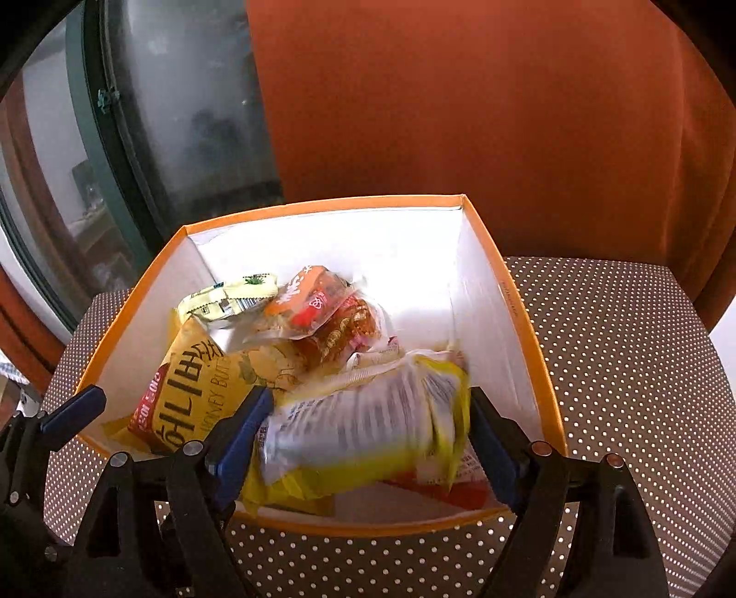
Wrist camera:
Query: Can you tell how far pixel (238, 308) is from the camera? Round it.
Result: 0.23 meters.
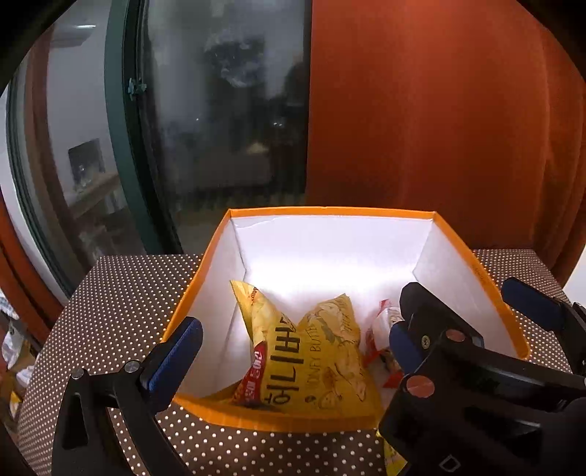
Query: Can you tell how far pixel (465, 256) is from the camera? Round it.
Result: 0.20 meters.
